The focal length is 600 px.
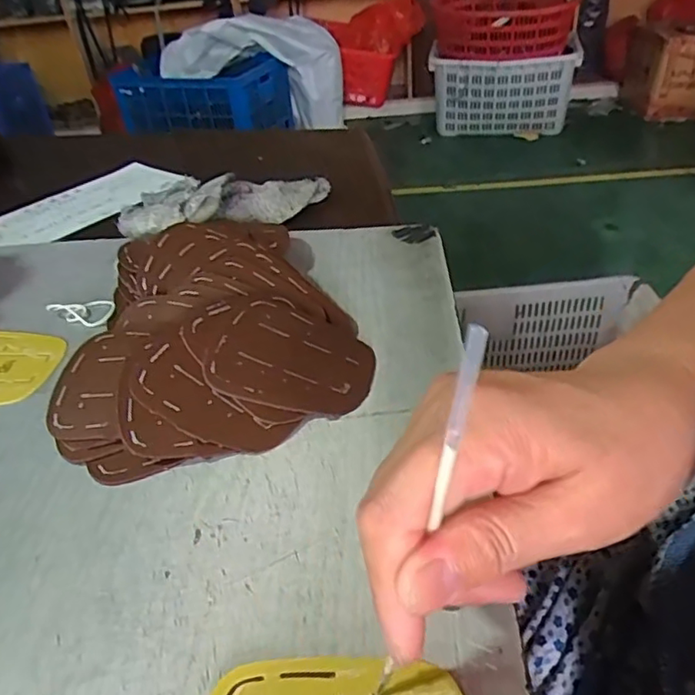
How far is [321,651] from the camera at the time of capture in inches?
8.26

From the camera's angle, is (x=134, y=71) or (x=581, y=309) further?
(x=134, y=71)

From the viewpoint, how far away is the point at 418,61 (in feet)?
8.794

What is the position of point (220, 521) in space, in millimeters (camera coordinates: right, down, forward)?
(-54, 75, 257)

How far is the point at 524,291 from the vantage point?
1.234m

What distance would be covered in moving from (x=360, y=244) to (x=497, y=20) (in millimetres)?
2403

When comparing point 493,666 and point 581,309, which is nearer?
point 493,666

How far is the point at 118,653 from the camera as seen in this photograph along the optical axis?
0.215 m

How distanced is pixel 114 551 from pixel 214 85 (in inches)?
92.06

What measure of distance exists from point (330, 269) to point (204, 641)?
260mm

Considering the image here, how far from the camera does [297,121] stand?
2793 mm

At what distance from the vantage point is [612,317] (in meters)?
1.264

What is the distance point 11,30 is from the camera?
2179 millimetres

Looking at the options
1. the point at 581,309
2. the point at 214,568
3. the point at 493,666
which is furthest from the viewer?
the point at 581,309

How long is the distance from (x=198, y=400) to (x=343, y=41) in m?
2.591

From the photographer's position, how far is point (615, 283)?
123.6 cm

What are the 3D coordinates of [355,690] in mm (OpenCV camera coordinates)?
(3, 113, 197)

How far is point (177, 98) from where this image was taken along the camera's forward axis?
7.459ft

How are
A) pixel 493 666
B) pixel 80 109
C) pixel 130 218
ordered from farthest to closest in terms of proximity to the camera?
pixel 80 109
pixel 130 218
pixel 493 666

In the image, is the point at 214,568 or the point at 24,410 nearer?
the point at 214,568

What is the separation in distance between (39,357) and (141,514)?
149 mm

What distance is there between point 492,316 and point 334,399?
100.0cm

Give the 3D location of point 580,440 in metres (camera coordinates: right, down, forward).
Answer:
(0.068, 0.027, 0.175)
